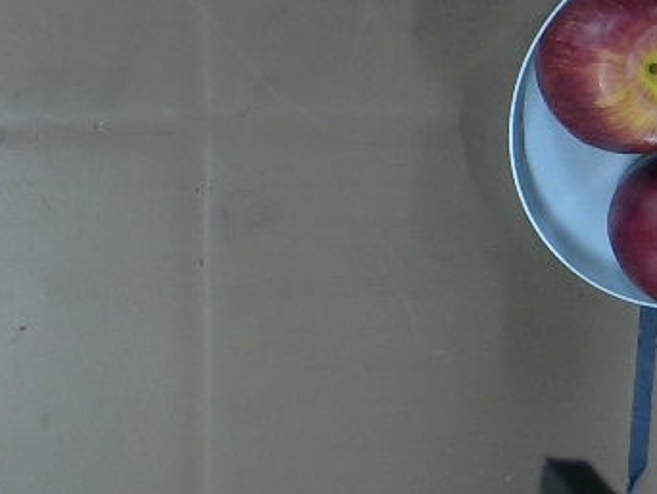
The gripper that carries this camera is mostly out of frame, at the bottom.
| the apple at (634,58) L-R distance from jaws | Right by 17.4 cm |
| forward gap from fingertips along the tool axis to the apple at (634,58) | 22.6 cm |
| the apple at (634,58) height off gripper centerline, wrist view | Up by 8.2 cm |
